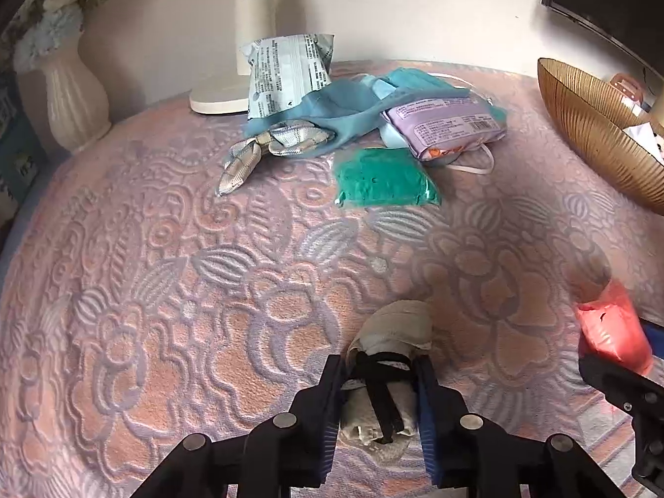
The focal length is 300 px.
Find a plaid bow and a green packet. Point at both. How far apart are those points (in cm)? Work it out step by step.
Plaid bow: at (295, 137), depth ≈ 16.5 cm
Green packet: at (385, 179), depth ≈ 15.6 cm
Offset in the image plane ≈ 6.4 cm
Depth offset = 16.5 - 15.6 = 0.9 cm
Total distance = sqrt(offset in the image plane^2 + depth offset^2) = sqrt(6.4^2 + 0.9^2) = 6.5 cm
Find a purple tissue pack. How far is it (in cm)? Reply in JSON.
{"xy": [449, 125], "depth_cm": 16.4}
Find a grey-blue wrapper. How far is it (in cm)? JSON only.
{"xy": [286, 71], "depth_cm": 18.7}
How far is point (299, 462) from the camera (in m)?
0.066
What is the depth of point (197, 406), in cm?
10.7
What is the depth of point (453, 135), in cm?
16.3
